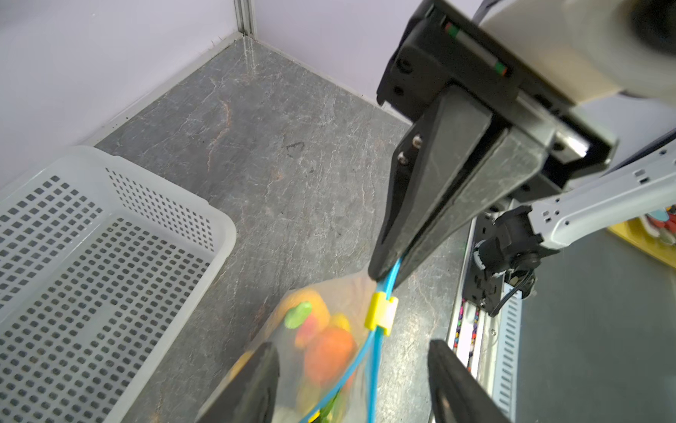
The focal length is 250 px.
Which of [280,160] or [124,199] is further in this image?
[280,160]

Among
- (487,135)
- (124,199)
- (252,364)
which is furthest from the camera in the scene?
(124,199)

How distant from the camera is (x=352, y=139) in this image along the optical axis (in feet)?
1.94

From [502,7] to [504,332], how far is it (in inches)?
20.46

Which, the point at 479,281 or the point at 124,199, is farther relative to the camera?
the point at 479,281

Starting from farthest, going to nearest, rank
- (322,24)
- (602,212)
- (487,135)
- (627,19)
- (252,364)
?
(322,24) → (602,212) → (487,135) → (252,364) → (627,19)

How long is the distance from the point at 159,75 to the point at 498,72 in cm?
68.7

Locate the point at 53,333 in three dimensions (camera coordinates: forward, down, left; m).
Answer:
(0.347, 0.148, 0.366)

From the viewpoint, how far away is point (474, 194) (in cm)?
9.8

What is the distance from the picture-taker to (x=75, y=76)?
0.45 metres

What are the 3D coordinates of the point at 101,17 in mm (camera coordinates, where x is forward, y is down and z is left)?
(441, -299, 390)

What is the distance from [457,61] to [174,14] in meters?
0.67

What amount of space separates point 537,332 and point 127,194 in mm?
728

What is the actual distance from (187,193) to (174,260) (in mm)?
120

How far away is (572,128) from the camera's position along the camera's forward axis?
0.10 metres

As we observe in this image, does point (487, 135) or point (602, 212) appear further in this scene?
point (602, 212)

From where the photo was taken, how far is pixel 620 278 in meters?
0.55

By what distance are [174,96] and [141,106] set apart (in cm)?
6.3

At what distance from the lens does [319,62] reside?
681 mm

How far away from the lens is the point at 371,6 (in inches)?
21.76

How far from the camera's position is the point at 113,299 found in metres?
0.37

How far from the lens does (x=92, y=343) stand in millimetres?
349

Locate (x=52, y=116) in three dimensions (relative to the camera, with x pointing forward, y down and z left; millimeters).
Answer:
(441, -145, 466)
